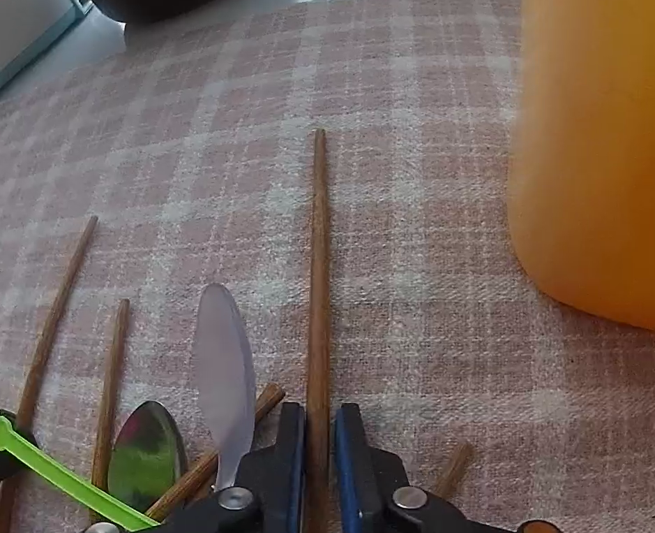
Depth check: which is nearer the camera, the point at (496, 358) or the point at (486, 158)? the point at (496, 358)
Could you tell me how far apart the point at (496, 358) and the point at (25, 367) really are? around 7.7 inches
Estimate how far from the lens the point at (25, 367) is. around 6.2 inches
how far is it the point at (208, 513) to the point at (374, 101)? around 6.7 inches
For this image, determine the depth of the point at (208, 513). around 2.6 inches
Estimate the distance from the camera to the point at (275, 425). around 5.1 inches
